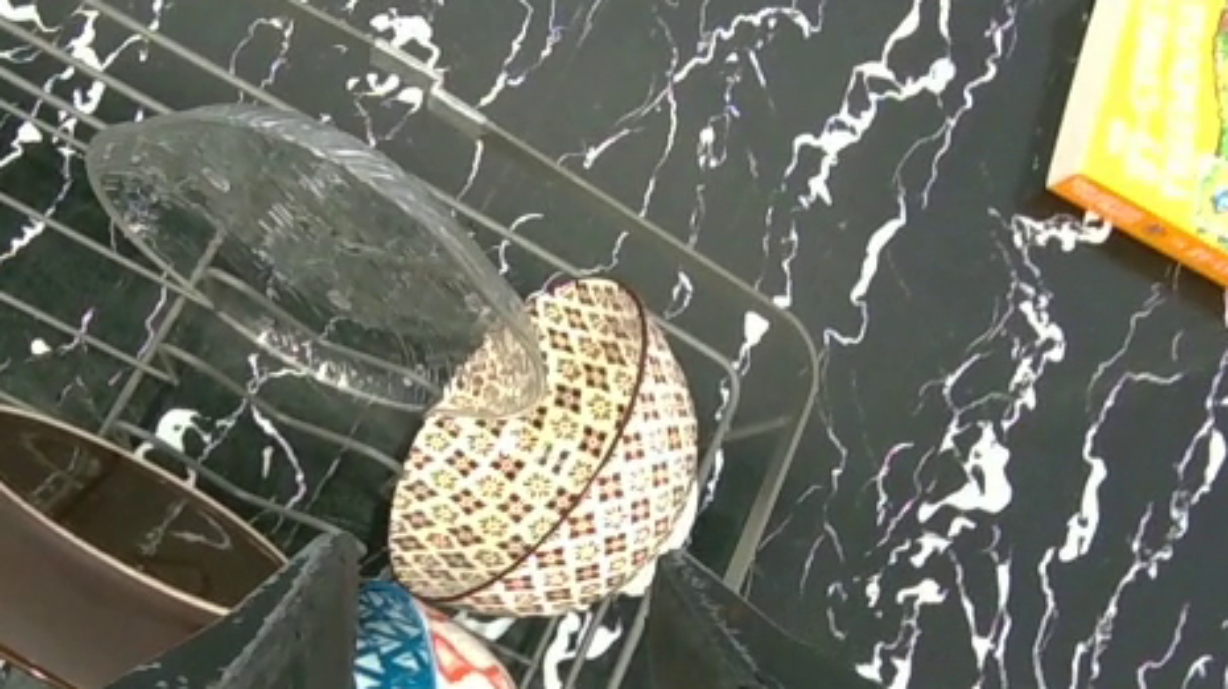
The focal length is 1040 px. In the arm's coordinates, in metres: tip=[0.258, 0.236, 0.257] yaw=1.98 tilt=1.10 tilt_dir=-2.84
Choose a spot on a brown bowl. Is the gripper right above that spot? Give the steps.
Brown bowl: at (59, 547)
Where the gripper would land: (397, 619)
Gap right in the image ≈ -0.077 m
Gap up in the image ≈ 0.013 m
Image right, in the arm's axes = (cos(yaw), sin(yaw)) = (cos(1.98), sin(1.98)) = (-0.398, 0.917)
Image up, in the arm's axes = (-sin(yaw), cos(yaw)) = (-0.917, -0.398)
Move = gap right · image right + gap up · image up = -0.077 · (-0.398, 0.917) + 0.013 · (-0.917, -0.398) = (0.019, -0.076) m
Goal = tip + move = (0.258, 0.236) + (0.019, -0.076) = (0.277, 0.160) m
Distance to move = √(0.019² + (-0.076)²) = 0.078 m
Lined up (within 0.02 m)? 0.078 ≥ 0.02, so no
